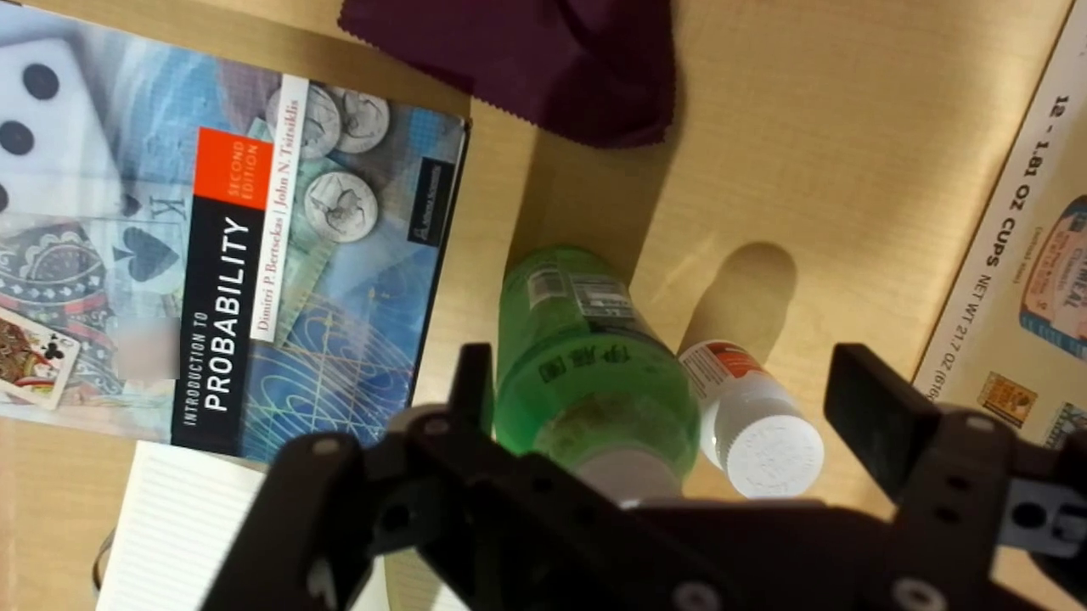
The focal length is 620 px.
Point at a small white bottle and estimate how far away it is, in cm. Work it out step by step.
Location: (760, 440)
Edge pixels: (705, 455), (783, 387)
Size in pixels = sqrt((783 - 705)^2 + (455 - 387)^2) = 103 px
Physical size: about 4.8 cm
Depth = focal length * physical size / size in pixels = 620 * 4.8 / 103 = 28.9 cm
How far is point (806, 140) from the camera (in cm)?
32.4
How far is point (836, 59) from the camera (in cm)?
31.3
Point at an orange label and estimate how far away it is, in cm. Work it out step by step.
Location: (232, 155)
Edge pixels: (196, 161), (269, 176)
Size in pixels = sqrt((269 - 196)^2 + (176 - 161)^2) = 75 px
Physical size: about 3.2 cm
Depth = focal length * physical size / size in pixels = 620 * 3.2 / 75 = 26.5 cm
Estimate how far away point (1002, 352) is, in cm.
31.1
